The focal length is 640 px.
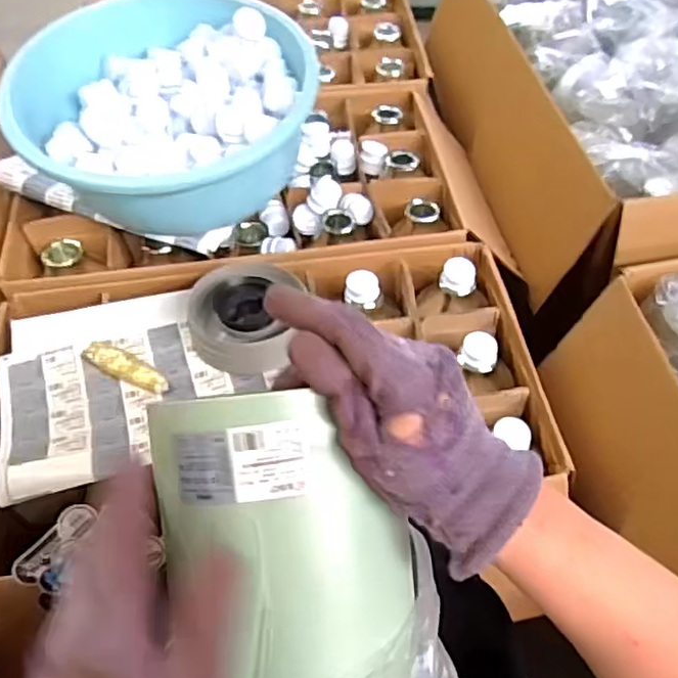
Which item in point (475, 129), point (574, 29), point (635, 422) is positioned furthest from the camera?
point (475, 129)

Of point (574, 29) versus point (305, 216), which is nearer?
point (305, 216)

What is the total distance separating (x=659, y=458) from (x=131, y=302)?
0.62 metres

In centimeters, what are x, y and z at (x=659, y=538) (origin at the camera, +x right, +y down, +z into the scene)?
(32.2, 20.0, 58.8)

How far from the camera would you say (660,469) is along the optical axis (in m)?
0.59

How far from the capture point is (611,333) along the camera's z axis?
0.67 metres

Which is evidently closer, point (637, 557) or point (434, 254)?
point (637, 557)

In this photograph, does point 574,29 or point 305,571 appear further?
point 574,29

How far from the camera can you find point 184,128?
2.801ft

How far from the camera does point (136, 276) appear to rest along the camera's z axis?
80.5cm

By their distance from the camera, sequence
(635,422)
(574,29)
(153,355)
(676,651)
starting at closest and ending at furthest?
(676,651) < (635,422) < (153,355) < (574,29)

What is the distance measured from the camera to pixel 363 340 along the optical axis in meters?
0.28

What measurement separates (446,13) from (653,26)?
0.37 m

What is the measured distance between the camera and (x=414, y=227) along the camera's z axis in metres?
0.87

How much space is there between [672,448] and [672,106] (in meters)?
0.58

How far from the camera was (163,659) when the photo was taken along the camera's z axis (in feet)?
0.76

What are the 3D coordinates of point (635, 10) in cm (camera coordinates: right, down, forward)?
(50.2, -54.7, 104.6)

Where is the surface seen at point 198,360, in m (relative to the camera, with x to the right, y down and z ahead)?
(-0.150, 0.027, 0.734)

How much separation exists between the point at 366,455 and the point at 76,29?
858mm

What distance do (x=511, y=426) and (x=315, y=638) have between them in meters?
0.39

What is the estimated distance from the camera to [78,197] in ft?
2.85

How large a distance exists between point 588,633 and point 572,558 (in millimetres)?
40

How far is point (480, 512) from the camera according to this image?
288mm
